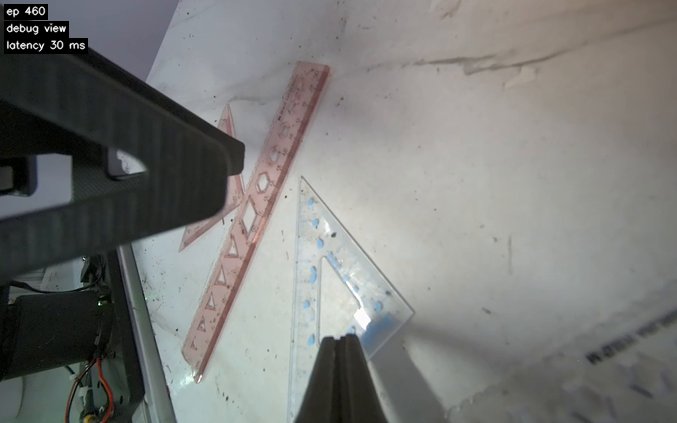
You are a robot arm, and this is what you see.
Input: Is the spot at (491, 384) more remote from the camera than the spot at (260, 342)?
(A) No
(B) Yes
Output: A
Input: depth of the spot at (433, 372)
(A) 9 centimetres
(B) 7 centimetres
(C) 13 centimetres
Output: A
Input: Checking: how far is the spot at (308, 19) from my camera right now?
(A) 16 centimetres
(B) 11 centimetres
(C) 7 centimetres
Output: A
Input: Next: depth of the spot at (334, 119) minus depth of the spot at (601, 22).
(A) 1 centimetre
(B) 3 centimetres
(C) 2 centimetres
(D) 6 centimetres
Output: D
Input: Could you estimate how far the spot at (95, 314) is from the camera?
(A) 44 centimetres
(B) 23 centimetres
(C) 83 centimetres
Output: B
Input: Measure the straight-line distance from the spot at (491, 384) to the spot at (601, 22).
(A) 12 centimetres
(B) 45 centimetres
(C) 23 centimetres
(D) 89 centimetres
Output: A
